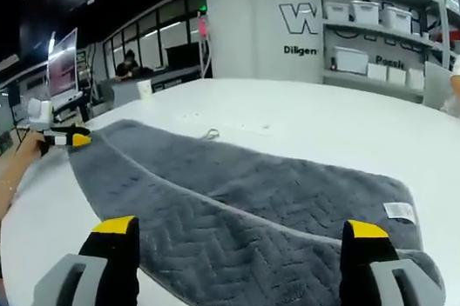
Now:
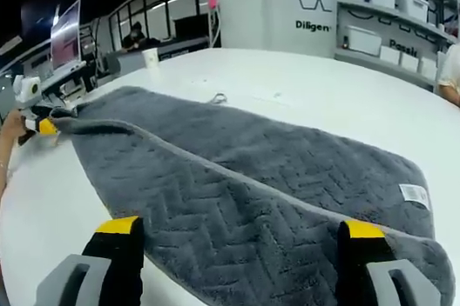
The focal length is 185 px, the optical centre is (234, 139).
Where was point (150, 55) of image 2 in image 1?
[144, 86]
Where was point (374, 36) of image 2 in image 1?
[361, 55]
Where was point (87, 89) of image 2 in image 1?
[83, 119]
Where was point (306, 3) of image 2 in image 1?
[293, 28]
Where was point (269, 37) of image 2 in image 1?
[259, 64]
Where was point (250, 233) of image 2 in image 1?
[244, 256]
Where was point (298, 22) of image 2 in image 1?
[286, 47]
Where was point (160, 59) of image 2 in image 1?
[154, 90]
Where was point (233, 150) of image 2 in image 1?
[227, 184]
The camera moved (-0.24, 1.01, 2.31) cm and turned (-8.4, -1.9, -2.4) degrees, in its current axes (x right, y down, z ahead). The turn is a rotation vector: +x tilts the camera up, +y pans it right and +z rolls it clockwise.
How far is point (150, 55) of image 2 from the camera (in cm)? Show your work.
Match in image 1: (144, 86)
Lens distortion: too large to triangulate
Depth by eye ≈ 69.6 cm
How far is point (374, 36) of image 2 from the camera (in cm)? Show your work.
Match in image 1: (361, 55)
Lens distortion: too large to triangulate
Depth by eye ≈ 130.2 cm
